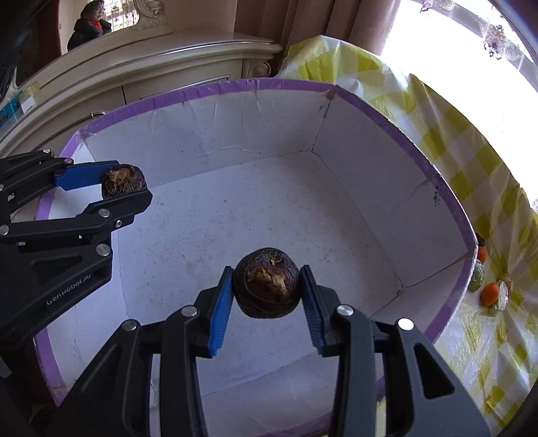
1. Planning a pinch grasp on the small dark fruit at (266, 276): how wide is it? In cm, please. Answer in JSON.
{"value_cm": 3.5}
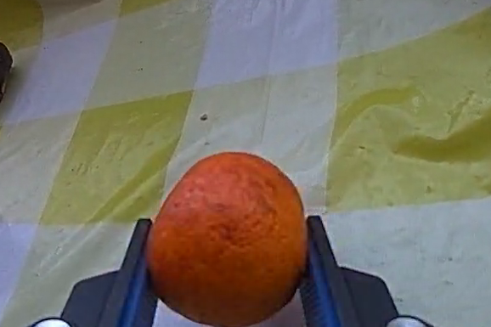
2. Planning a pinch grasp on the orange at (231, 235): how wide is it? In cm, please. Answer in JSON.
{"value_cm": 3.1}
